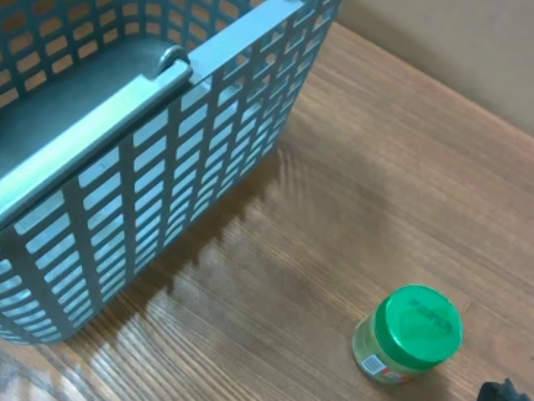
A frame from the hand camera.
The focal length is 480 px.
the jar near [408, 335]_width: 6.3 cm.
